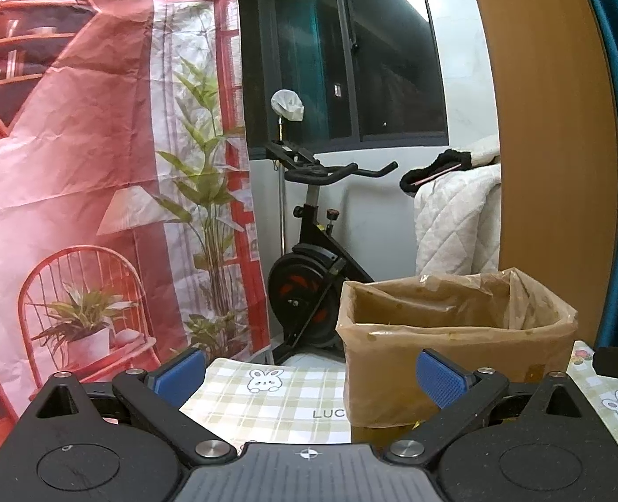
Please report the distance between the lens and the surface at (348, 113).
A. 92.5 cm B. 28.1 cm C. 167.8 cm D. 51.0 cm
C
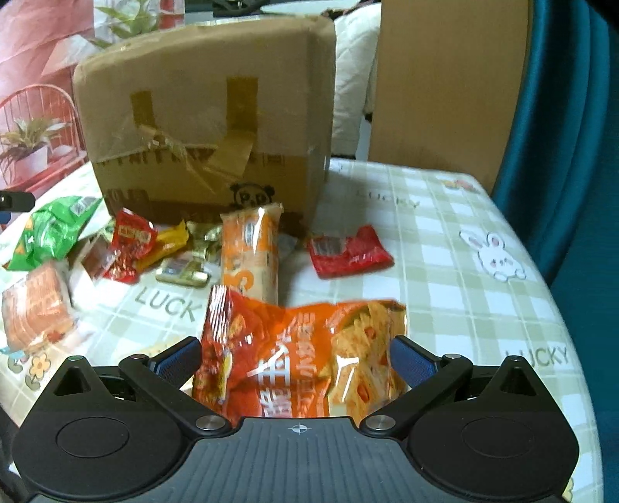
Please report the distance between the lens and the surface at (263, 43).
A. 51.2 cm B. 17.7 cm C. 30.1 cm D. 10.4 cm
B
